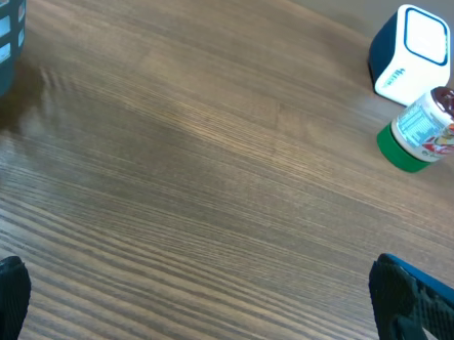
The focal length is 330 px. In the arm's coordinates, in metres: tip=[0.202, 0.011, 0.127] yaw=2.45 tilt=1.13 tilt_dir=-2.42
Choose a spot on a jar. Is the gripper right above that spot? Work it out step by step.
Jar: at (439, 123)
Going straight down, the gripper lands: below the picture
Error right in the picture: about 0.289 m
Error up in the picture: about 0.209 m
Picture right, in the arm's axes = (cos(yaw), sin(yaw)) = (cos(2.45), sin(2.45)) = (-0.770, 0.638)
Picture up, in the arm's axes = (-sin(yaw), cos(yaw)) = (-0.638, -0.770)
Move = error right * picture right + error up * picture up = 0.289 * (-0.770, 0.638) + 0.209 * (-0.638, -0.770) = (-0.356, 0.023) m
New position = tip + move = (0.202, 0.011) + (-0.356, 0.023) = (-0.154, 0.034) m
Length of the move = sqrt((-0.356)^2 + 0.023^2) = 0.357 m
Lined up (within 0.02 m)? 0.357 >= 0.02, so no
